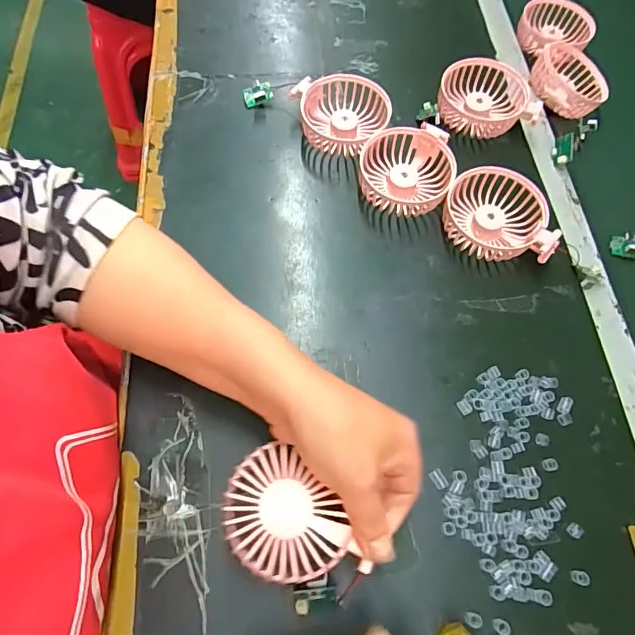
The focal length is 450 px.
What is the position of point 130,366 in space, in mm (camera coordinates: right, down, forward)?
(-150, 39, 354)

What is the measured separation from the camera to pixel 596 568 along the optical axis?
0.313 meters

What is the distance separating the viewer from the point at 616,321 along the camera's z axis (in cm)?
40.2

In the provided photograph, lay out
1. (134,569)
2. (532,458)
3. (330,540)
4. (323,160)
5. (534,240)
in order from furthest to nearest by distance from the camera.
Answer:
(323,160) > (534,240) > (532,458) > (134,569) > (330,540)

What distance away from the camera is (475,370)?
0.369 m

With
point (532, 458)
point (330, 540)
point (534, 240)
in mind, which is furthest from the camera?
point (534, 240)

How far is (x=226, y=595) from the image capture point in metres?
0.317

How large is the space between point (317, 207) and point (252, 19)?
272 millimetres

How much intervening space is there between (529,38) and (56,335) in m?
0.616

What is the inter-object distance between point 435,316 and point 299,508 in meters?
0.198

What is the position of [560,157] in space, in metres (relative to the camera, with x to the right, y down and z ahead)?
(0.246, -0.162, 0.455)

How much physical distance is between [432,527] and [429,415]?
0.082 m

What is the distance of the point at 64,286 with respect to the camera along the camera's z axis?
281 millimetres

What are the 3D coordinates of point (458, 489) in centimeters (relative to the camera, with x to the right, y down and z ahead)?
(10.5, 12.8, 33.1)

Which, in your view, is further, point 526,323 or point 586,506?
point 526,323

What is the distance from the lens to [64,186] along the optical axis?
281 millimetres

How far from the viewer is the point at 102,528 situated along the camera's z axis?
26.6cm

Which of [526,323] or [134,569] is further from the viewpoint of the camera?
[526,323]

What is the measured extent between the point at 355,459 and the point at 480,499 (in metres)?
0.132

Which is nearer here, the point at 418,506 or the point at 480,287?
the point at 418,506

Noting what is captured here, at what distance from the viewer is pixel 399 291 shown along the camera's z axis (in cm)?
39.6

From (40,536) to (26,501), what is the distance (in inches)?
0.75

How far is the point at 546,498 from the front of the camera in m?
0.330
